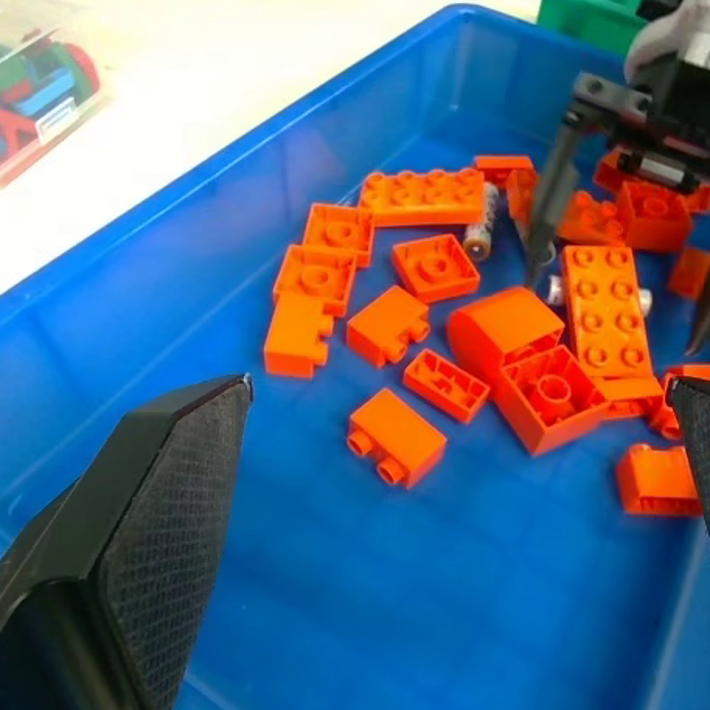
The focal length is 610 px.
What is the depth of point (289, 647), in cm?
17.6
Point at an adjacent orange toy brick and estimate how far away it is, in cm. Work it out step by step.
Location: (390, 432)
Edge pixels: (359, 409), (427, 470)
Apparent size = √((427 - 359)² + (470 - 409)²) = 91 px
Physical size ≈ 3.1 cm
Distance from the camera = focal length × physical size / apparent size = 610 × 3.1 / 91 = 20.8 cm
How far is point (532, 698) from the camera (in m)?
0.173
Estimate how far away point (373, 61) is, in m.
0.287
